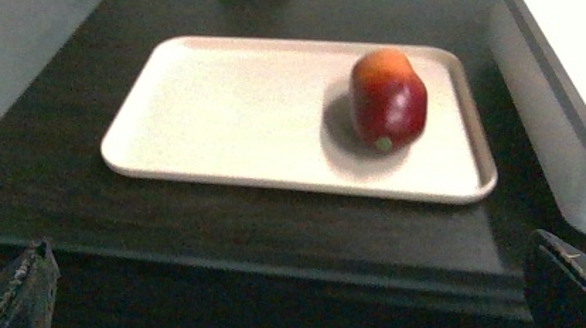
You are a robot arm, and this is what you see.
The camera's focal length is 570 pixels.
Q1. Does the end effector need a leftward or rightward shift to align with the mango seen at 388,96? Answer in JSON.
A1. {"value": "right"}

Q2. Q: lateral offset of the tray seen at 234,106 from the end effector's fingertips. [m] Answer in JSON. Use signs: + is right.
A2. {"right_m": -0.008}

Q3. how far ahead of the gripper tips is the mango seen at 388,96 along its axis
[m] Answer in JSON.
A3. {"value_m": 0.309}

Q4. What advance is still needed to bring the fingertips level with the tray seen at 234,106 (m)? Answer in JSON.
A4. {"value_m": 0.387}

